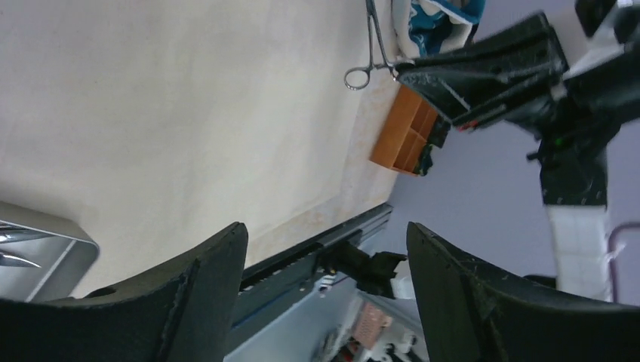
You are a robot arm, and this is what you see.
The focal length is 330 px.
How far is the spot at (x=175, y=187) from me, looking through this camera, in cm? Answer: Somewhere near 28.1 cm.
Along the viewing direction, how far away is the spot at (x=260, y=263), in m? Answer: Approximately 0.476 m.
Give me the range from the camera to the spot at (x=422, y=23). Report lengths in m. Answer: Roughly 0.545 m from the viewpoint.
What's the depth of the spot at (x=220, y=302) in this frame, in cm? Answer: The depth is 10.9 cm.
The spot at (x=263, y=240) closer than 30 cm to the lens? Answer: no
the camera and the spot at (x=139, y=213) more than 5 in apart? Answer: yes
